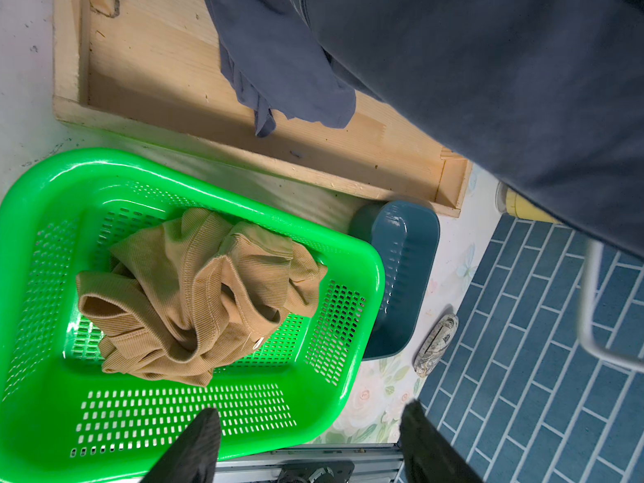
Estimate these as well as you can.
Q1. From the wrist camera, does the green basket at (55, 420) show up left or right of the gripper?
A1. left

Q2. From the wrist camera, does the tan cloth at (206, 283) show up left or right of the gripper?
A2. left

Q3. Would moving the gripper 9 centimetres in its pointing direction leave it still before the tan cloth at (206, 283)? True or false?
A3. true

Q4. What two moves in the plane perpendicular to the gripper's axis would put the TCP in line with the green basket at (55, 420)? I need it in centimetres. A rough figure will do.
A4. 23 left, then 15 down

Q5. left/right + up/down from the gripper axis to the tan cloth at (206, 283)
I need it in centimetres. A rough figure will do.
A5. 9 left, then 5 down

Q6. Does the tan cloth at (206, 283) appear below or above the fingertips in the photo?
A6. above

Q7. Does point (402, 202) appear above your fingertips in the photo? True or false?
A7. true

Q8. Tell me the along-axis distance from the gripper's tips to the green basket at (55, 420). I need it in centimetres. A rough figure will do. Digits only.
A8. 10

